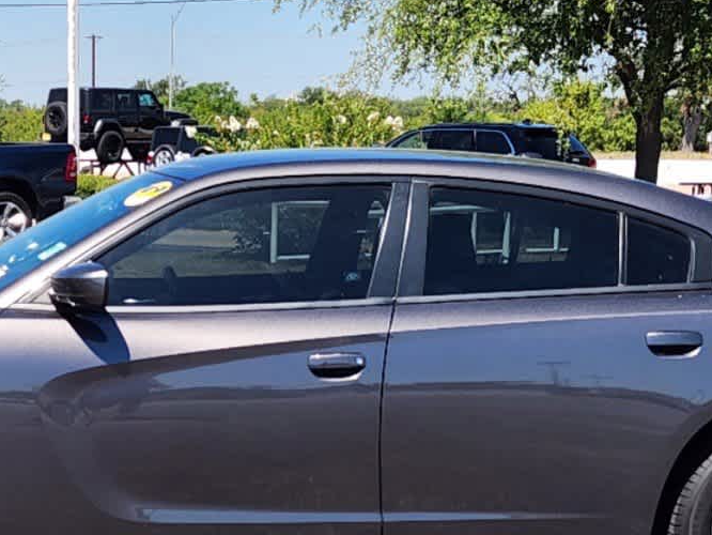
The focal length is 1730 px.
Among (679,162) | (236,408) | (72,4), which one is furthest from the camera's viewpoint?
(679,162)

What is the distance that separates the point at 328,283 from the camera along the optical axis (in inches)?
208

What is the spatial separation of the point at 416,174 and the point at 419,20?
761 inches

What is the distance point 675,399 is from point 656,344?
0.18 m

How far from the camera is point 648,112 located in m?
26.1

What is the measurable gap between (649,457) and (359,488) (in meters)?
0.89

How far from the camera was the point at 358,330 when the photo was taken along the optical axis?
517cm

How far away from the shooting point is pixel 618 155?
67674mm

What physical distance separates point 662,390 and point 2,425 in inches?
77.8

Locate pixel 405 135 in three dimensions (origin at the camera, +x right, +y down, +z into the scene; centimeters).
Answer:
(78, -210, 2784)

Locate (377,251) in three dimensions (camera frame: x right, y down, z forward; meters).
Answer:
(0.07, -0.05, 5.33)

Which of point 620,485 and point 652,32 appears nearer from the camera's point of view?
point 620,485

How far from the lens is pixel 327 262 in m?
5.32

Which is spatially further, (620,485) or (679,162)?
(679,162)

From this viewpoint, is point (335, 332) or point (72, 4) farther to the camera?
point (72, 4)

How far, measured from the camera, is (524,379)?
5188 mm

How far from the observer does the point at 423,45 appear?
24622 mm

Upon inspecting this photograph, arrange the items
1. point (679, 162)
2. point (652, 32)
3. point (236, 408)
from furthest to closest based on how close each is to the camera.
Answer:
1. point (679, 162)
2. point (652, 32)
3. point (236, 408)

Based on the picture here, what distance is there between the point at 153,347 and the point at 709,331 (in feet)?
5.54

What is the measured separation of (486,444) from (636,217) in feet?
2.92

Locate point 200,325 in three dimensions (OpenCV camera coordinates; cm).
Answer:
(-46, 17, 513)

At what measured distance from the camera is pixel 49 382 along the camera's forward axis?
5025 mm

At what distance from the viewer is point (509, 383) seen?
5.18 metres
